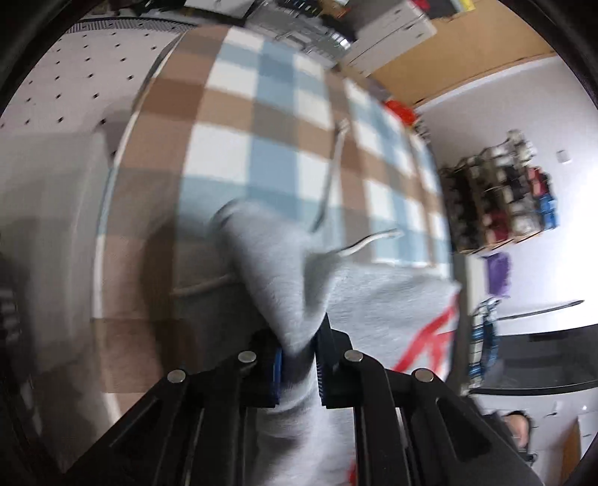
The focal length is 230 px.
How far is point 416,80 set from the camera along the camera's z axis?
1.47 metres

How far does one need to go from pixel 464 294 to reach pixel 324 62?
1.21 m

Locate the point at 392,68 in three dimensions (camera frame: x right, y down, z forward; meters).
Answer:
(0.830, -1.649, 1.400)

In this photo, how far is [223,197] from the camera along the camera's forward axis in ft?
0.72

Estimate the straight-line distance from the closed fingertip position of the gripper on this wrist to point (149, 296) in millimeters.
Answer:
130

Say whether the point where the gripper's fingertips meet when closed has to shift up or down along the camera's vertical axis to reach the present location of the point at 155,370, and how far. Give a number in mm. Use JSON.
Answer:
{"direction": "down", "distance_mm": 63}

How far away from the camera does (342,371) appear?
0.08m

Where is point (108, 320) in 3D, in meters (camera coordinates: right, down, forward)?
(-0.157, 0.053, 0.141)

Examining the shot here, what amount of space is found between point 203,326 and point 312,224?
0.546 ft

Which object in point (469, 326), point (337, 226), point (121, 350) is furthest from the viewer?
point (469, 326)

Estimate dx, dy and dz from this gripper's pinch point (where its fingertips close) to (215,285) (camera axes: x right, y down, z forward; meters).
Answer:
(-0.067, -0.011, 0.051)

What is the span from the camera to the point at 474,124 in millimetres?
1344

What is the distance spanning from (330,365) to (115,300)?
177 millimetres

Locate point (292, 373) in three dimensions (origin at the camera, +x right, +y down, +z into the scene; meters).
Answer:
(-0.002, 0.057, 0.103)

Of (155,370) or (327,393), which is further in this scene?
(155,370)

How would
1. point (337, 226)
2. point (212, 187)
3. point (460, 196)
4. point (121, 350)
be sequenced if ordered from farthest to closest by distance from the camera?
point (460, 196) > point (337, 226) > point (212, 187) > point (121, 350)

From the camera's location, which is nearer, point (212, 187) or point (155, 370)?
point (155, 370)

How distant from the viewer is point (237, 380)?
7.2 centimetres

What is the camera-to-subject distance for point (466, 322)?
500 millimetres

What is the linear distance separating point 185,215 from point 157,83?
191 mm

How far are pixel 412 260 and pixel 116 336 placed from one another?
451 millimetres

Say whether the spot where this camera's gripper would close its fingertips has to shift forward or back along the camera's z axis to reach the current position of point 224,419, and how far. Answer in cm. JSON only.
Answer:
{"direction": "back", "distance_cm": 7.7}

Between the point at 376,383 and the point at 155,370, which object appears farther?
the point at 155,370

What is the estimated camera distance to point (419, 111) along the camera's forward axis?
1.81 m

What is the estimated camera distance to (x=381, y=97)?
1.56m

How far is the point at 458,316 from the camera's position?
51.0 centimetres
